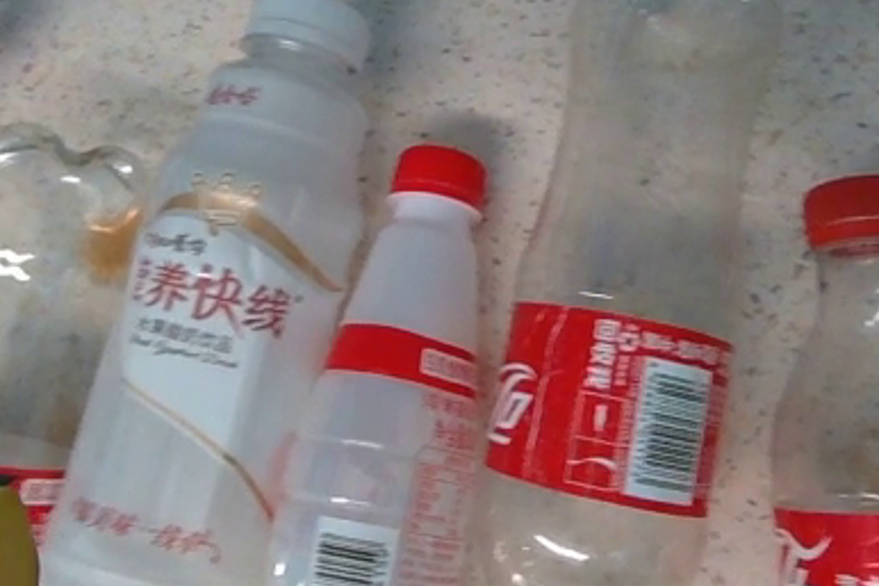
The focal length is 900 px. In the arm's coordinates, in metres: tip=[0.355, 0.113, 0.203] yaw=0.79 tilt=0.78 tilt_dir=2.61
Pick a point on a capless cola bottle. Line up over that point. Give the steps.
Capless cola bottle: at (627, 375)
Going straight down, the gripper lands at: (600, 492)
Gap right in the picture ≈ 0.008 m
Gap up in the picture ≈ 0.028 m
Picture right, in the arm's axes = (cos(yaw), sin(yaw)) = (cos(0.79), sin(0.79)) = (0.704, 0.710)
Picture up, in the arm's axes = (-sin(yaw), cos(yaw)) = (-0.710, 0.704)
Move = gap right × picture right + gap up × picture up = 0.008 × (0.704, 0.710) + 0.028 × (-0.710, 0.704) = (-0.014, 0.025) m
New position = tip + move = (0.355, 0.113) + (-0.014, 0.025) = (0.341, 0.138) m
Length of the move = √((-0.014)² + 0.025²) = 0.029 m
Already lined up (within 0.02 m)? 0.029 ≥ 0.02, so no
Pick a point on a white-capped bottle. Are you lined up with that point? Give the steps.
White-capped bottle: at (217, 397)
Going straight down, the gripper lands at: (600, 492)
Gap right in the picture ≈ -0.103 m
Gap up in the picture ≈ 0.025 m
Picture right, in the arm's axes = (cos(yaw), sin(yaw)) = (cos(0.79), sin(0.79)) = (0.704, 0.710)
Picture up, in the arm's axes = (-sin(yaw), cos(yaw)) = (-0.710, 0.704)
Move = gap right × picture right + gap up × picture up = -0.103 × (0.704, 0.710) + 0.025 × (-0.710, 0.704) = (-0.090, -0.056) m
New position = tip + move = (0.355, 0.113) + (-0.090, -0.056) = (0.265, 0.057) m
Length of the move = √((-0.090)² + (-0.056)²) = 0.106 m
Lined up (within 0.02 m)? 0.106 ≥ 0.02, so no
